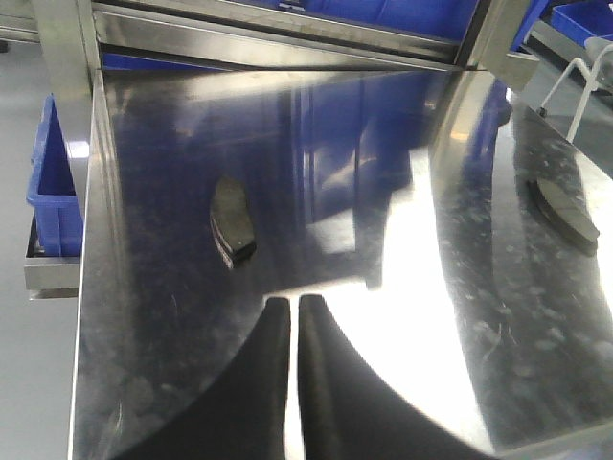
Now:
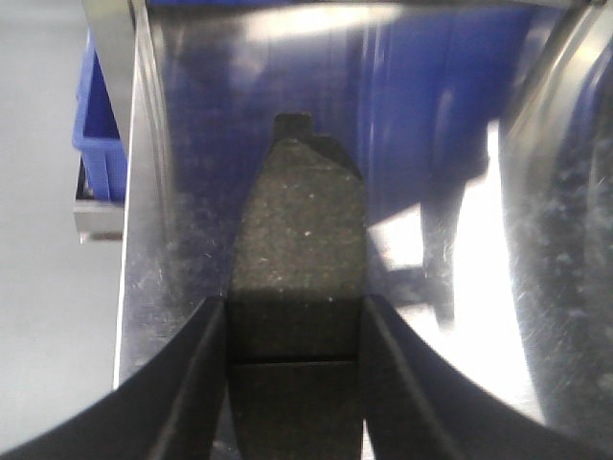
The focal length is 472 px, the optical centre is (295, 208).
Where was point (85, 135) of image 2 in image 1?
[40, 193]
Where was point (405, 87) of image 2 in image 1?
[326, 128]
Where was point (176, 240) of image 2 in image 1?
[129, 240]
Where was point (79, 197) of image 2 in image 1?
[29, 256]
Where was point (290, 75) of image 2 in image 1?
[229, 119]
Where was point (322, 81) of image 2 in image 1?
[256, 124]
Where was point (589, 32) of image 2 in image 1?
[477, 88]
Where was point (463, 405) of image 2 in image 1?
on the gripper
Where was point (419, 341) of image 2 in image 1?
on the gripper
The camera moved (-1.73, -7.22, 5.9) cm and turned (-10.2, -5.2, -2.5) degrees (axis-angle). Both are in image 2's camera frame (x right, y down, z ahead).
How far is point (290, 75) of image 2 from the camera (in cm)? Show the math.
Match in image 1: (229, 119)
Lens distortion: small
With the camera's turn undone = (229, 119) rotated by (10.2, 5.2, 2.5) degrees = (276, 27)
Disparity in y = 27 - 75 = -48 px
Pixels from centre = 27 - 208 = -181 px
Depth = (focal length * move down - pixels from centre * move ahead) / disparity = (472 * (-7.22) - (-181) * 5.9) / (-48) = (-3407.84 - (-1067.9)) / (-48) = -2339.94 / (-48) = 48.7 cm
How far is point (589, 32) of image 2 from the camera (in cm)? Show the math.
Match in image 1: (477, 88)
Lens distortion: small
With the camera's turn undone = (477, 88) rotated by (10.2, 5.2, 2.5) degrees = (550, -4)
Disparity in x = 550 - 589 = -39 px
Pixels from centre = 550 - 295 = 255 px
Depth = (focal length * move right - pixels from centre * move ahead) / disparity = (472 * (-1.73) - 255 * 5.9) / (-39) = (-816.56 - 1504.5) / (-39) = -2321.06 / (-39) = 59.5 cm
